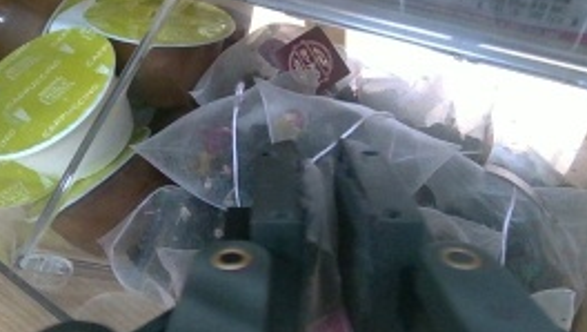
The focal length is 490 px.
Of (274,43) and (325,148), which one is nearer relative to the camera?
(325,148)

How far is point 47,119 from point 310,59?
84 millimetres

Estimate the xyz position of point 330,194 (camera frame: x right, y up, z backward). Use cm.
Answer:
(0.7, -0.6, -9.7)

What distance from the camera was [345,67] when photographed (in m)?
0.165

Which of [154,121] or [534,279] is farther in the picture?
[154,121]

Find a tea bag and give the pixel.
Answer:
(250,148)

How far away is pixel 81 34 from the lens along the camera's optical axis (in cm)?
15.9

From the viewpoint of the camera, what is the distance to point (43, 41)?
0.531ft

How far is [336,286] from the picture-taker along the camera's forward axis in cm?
8.6

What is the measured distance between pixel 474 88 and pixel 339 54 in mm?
46

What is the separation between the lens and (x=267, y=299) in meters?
0.062

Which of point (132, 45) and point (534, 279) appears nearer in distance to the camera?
point (534, 279)

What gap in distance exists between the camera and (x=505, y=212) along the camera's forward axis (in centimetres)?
12.5

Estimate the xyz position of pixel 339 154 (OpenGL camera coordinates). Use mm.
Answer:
(10, 3, -108)

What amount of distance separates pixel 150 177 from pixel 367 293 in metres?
0.105

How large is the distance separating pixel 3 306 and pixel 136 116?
0.117 meters

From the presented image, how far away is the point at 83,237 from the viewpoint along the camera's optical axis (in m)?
0.150

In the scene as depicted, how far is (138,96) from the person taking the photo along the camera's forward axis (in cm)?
15.2
